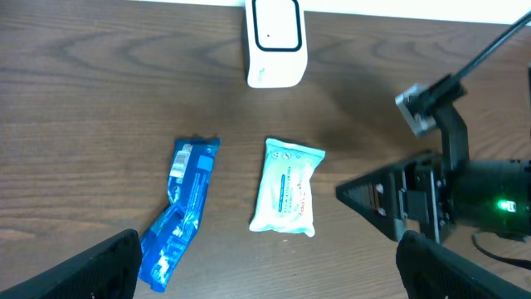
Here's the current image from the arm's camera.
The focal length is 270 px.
| the blue packet L/R | left |
| measured depth of the blue packet (cm) | 30.5 |
